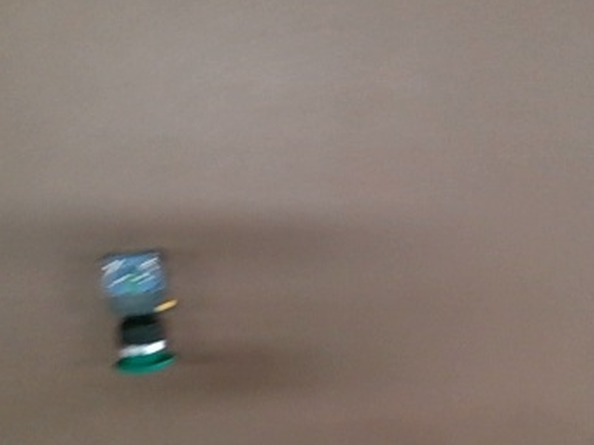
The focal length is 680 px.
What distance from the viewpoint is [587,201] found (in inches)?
19.23

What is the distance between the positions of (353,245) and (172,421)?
0.590 feet

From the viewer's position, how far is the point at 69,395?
18.19 inches

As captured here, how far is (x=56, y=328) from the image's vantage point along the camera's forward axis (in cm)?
45.6

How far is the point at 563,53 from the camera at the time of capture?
0.473 metres

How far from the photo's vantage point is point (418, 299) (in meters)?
0.483

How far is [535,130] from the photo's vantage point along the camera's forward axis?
47.8 centimetres

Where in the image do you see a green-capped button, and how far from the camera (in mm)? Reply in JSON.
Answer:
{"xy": [135, 314], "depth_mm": 434}

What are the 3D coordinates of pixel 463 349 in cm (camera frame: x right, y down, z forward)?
(12.4, 9.5, 49.1)

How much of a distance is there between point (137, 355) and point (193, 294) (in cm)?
5.7

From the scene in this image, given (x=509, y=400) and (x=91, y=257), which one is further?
(x=509, y=400)

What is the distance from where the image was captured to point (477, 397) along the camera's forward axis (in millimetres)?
497

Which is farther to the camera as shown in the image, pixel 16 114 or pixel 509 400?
pixel 509 400

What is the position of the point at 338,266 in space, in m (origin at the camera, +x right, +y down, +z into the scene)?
(0.029, 0.031, 0.473)

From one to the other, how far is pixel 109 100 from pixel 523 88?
0.277 metres

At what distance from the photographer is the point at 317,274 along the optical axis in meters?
0.472

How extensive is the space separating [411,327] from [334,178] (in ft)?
0.398
